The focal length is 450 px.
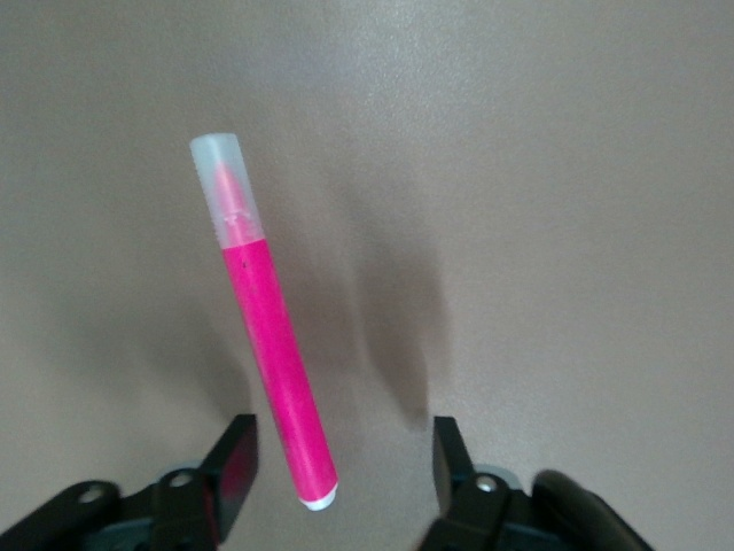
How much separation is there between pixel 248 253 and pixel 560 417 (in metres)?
0.130

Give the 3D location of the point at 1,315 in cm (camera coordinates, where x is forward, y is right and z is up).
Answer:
(15.1, -12.6, -1.3)

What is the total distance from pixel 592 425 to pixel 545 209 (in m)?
0.086

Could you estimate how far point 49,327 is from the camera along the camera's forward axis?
0.152 metres

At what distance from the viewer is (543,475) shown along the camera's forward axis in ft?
0.467

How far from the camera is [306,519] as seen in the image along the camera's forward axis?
0.551ft

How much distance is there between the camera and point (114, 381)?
0.513 ft

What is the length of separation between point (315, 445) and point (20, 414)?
4.19 inches

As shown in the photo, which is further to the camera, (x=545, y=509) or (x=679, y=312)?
(x=679, y=312)

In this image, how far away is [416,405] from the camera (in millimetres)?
165

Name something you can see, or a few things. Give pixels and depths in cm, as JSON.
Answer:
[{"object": "magenta pen", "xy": [266, 334], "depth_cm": 14.3}]

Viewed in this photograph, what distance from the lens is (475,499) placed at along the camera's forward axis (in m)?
0.106

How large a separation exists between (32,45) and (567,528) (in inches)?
7.99

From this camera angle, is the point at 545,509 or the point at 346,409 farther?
the point at 346,409

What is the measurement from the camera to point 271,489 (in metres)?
0.165

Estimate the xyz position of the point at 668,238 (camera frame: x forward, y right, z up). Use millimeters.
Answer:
(162, 110, 14)

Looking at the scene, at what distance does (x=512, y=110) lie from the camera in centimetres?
15.3
